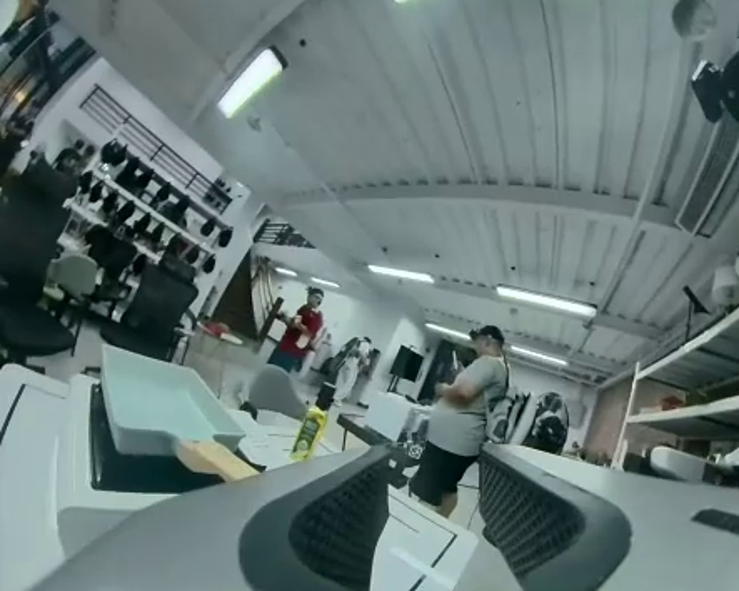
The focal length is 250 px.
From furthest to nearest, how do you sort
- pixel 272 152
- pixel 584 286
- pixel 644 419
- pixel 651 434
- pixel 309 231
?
pixel 309 231 > pixel 272 152 > pixel 584 286 > pixel 651 434 > pixel 644 419

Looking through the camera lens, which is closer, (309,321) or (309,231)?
(309,321)

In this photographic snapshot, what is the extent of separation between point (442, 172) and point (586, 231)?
1459 millimetres

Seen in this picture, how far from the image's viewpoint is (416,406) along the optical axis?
5.072ft

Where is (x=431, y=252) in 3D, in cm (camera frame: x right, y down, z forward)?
(89.9, -65.0, 367.6)

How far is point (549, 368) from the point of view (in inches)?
139.10

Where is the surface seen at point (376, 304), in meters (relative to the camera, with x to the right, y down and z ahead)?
(0.126, 0.181, 5.051)

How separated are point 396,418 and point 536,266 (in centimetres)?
244.5

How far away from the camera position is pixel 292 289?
5.490m

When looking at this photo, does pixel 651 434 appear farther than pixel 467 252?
No

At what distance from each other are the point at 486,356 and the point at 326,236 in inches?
148.50

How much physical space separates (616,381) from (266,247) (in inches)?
300.82

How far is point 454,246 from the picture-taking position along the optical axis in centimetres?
319.8

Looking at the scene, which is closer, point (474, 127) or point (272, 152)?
point (474, 127)

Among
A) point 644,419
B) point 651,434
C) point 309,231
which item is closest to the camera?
point 644,419

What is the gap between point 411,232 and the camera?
3.462 m

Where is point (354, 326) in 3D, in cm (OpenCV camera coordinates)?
(-30.6, 60.7, 504.3)

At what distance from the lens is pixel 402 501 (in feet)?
1.726

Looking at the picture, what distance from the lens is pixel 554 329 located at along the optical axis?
3445 millimetres

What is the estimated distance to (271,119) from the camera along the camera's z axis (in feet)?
8.548

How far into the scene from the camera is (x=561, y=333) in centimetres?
338.1

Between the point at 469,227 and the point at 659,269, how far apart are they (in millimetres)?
2091

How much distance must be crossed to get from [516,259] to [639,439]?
2513 millimetres
